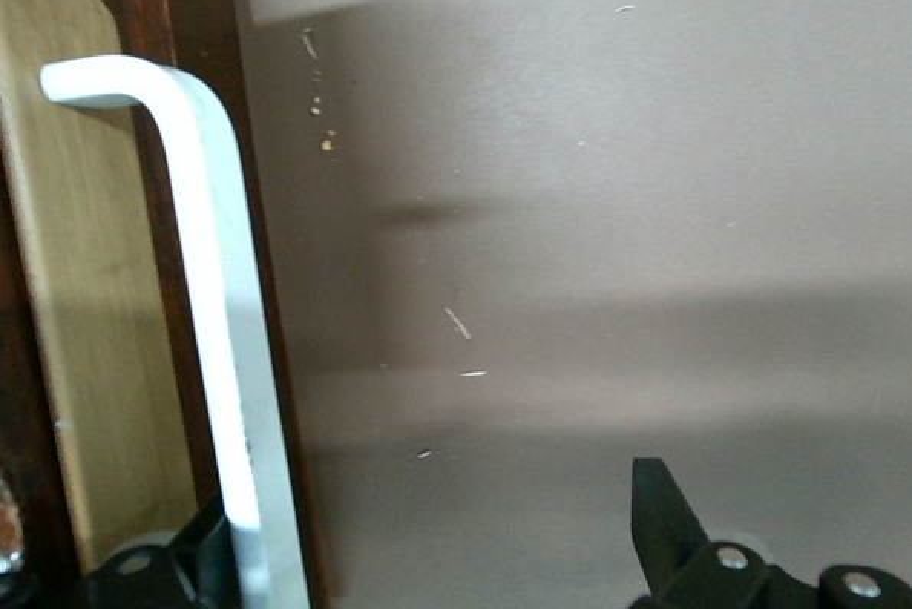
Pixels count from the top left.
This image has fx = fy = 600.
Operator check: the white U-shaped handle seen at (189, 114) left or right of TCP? left
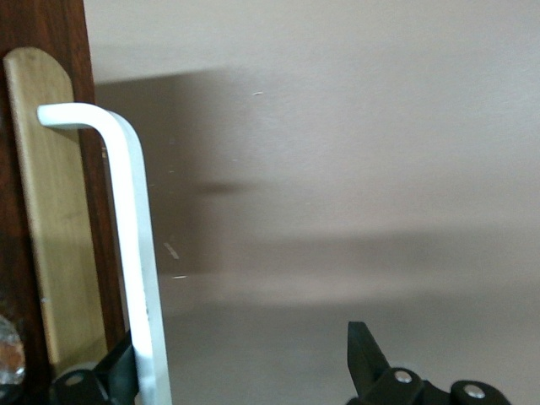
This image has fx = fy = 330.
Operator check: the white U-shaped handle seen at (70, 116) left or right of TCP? left
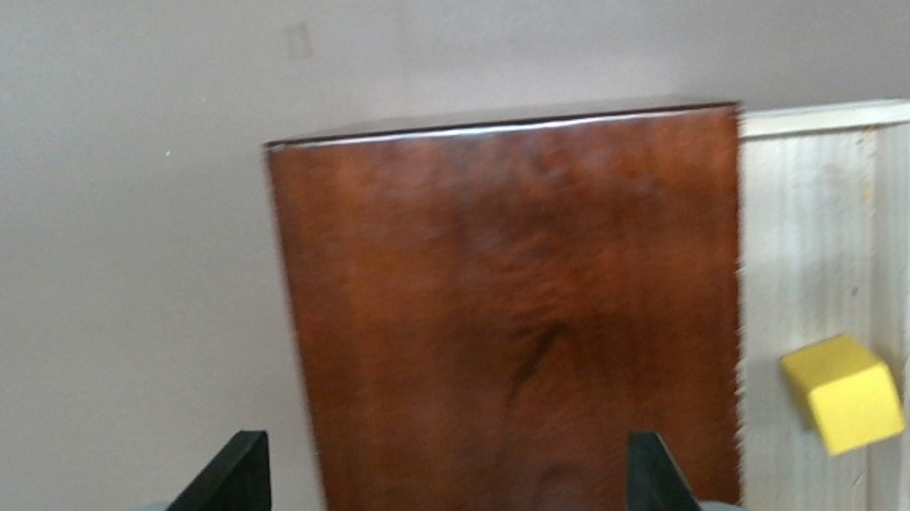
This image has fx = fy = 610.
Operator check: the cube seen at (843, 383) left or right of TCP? right
